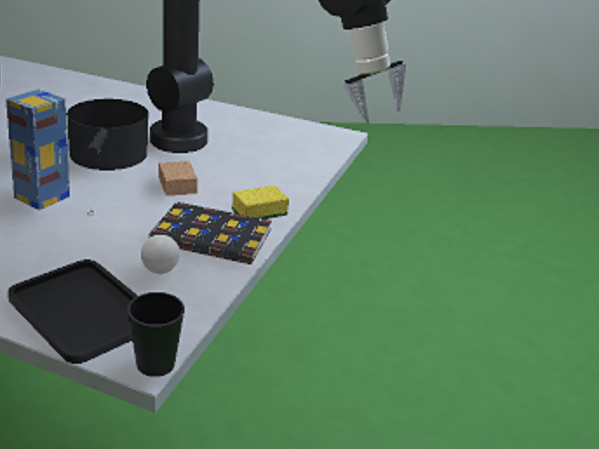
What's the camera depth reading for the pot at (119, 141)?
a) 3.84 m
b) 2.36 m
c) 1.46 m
c
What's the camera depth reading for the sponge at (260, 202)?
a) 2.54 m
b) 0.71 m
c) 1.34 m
c
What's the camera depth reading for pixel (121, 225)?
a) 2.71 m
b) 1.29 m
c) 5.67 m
b
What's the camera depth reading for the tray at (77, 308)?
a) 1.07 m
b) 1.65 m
a
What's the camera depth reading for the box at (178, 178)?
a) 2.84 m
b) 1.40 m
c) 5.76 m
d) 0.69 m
b
